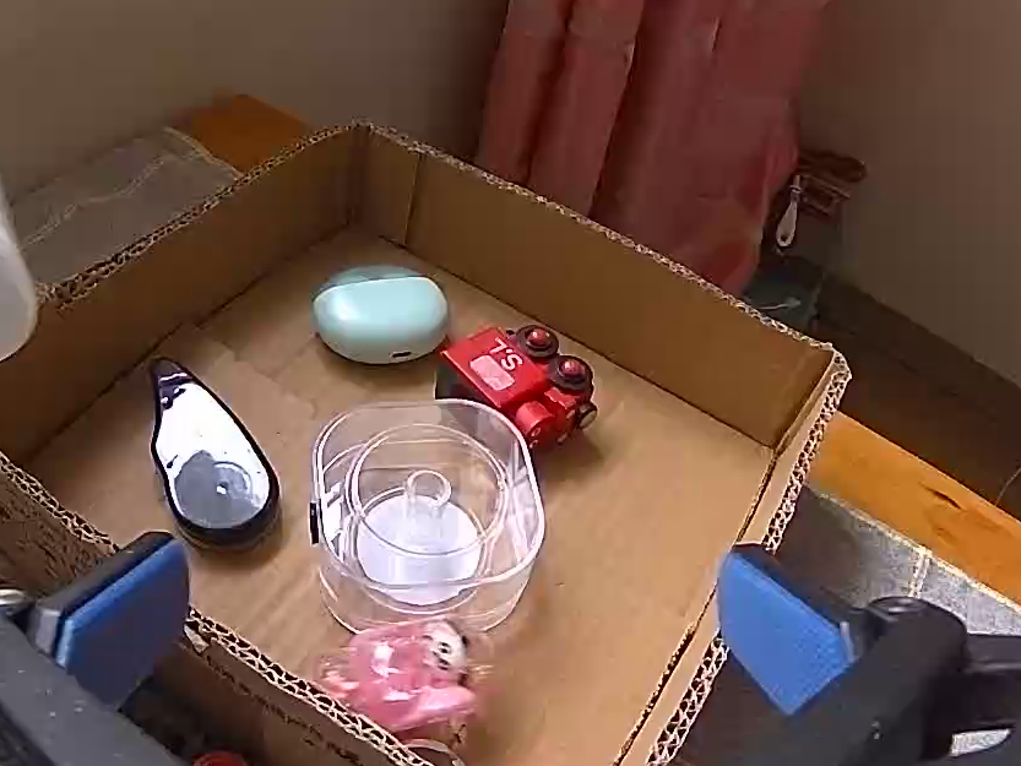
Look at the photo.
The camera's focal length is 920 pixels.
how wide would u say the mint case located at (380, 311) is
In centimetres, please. 6 cm
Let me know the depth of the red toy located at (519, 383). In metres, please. 0.36 m
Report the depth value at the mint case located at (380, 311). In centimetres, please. 38 cm
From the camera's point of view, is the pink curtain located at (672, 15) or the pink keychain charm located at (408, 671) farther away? The pink curtain
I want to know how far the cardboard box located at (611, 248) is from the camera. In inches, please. 15 in
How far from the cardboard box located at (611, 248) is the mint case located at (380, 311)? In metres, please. 0.10 m
